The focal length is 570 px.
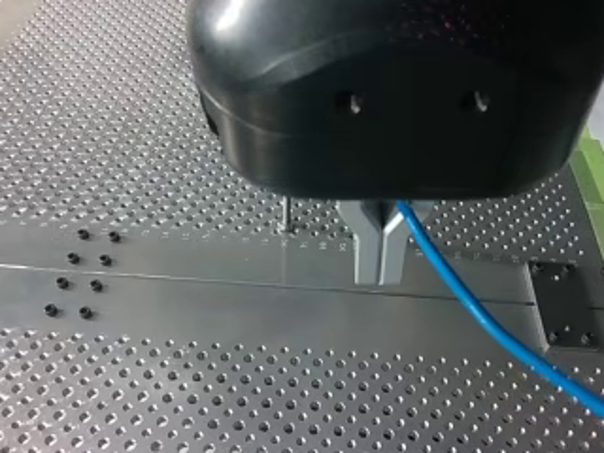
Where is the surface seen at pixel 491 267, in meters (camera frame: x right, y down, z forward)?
(0.193, 0.041, 0.573)

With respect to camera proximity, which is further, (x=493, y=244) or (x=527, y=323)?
(x=493, y=244)

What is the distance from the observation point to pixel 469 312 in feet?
1.76

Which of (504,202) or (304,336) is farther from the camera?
(504,202)

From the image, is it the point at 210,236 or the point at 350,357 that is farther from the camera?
the point at 210,236

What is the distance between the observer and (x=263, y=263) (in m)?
0.57

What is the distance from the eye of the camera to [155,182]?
25.12 inches

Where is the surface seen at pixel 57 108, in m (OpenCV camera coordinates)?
(-0.293, -0.142, 0.717)

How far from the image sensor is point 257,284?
0.55 m

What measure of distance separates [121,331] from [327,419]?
7.73 inches

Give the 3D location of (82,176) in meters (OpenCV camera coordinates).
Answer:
(-0.237, -0.054, 0.640)

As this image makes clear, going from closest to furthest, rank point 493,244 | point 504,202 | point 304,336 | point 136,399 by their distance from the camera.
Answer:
point 136,399, point 304,336, point 493,244, point 504,202

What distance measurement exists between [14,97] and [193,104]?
21.5cm

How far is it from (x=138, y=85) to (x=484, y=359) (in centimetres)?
53.9

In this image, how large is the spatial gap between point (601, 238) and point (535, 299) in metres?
0.13

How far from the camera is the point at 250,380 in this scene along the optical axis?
19.08 inches

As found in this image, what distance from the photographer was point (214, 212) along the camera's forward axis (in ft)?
2.01

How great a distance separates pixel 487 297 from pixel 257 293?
22.3 cm

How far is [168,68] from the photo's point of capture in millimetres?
782

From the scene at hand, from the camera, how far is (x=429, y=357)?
50.1 cm

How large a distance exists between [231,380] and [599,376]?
323 millimetres

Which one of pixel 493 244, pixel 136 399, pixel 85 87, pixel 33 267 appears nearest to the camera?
pixel 136 399

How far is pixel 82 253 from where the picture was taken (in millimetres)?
568
